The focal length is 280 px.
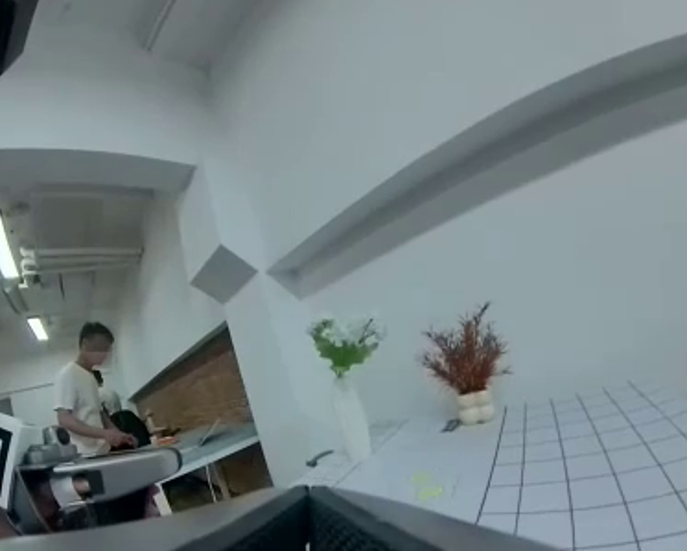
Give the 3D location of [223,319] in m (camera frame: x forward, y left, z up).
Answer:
(1.535, 0.707, -0.242)

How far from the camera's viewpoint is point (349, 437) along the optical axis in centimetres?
52.6

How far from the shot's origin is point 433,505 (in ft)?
1.026

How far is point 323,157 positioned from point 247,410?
158.7 cm

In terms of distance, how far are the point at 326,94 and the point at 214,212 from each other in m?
0.640

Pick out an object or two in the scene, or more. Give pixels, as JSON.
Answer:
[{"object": "white cloth", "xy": [621, 476]}]

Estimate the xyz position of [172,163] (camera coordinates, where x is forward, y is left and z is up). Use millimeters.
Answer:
(1270, 839, 611)

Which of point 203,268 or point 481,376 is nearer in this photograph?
point 481,376

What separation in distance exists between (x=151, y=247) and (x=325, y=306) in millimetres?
2332

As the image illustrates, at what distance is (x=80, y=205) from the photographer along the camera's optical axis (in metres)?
2.154

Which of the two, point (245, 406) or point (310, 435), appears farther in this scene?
point (245, 406)

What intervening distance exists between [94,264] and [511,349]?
12.570ft

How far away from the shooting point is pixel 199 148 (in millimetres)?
1399

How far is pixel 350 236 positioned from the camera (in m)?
1.078

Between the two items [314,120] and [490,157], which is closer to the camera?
[490,157]

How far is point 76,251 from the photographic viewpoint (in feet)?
7.404

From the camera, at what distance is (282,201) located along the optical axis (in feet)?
3.578

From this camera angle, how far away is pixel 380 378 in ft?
3.196
